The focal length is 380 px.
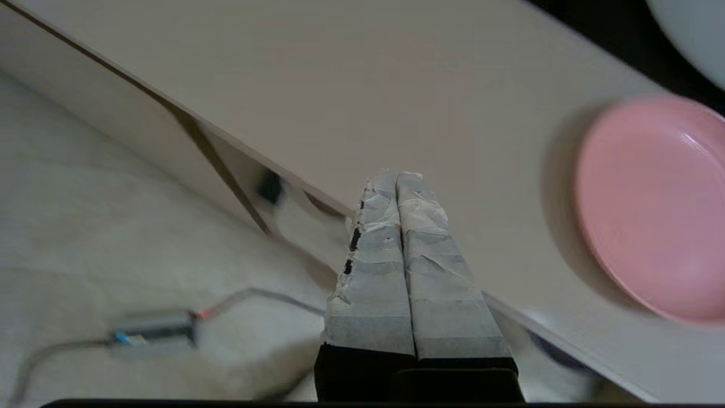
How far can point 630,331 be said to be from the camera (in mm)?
307

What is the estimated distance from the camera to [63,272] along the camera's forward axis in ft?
3.50

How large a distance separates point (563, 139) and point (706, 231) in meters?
0.16

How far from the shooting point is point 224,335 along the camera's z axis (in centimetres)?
109.3

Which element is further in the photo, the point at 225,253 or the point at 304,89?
the point at 225,253

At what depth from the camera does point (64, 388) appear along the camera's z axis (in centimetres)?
99.7

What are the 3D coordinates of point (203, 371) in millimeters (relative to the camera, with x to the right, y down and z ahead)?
(-452, 477, 1064)

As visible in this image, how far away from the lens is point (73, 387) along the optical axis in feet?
3.29

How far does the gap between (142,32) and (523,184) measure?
33.8 cm

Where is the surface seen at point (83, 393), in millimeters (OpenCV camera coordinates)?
(-736, 500, 985)

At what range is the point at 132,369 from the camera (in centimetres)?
103.5

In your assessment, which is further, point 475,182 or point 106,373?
point 106,373

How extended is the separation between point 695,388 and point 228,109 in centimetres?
44.1

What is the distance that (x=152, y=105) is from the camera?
1.068 feet

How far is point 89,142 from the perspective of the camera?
1101 millimetres

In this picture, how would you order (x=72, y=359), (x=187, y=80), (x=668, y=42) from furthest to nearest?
(x=72, y=359)
(x=668, y=42)
(x=187, y=80)

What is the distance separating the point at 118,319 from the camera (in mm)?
1057

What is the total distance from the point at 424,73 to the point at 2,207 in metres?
1.26

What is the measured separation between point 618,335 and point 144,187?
123.6 centimetres

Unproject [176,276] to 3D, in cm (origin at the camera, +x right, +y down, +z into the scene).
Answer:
(-54.8, 21.5, 111.0)

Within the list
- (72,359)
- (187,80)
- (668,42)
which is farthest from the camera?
(72,359)

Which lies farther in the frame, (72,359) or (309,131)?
(72,359)

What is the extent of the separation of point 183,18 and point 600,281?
1.344ft
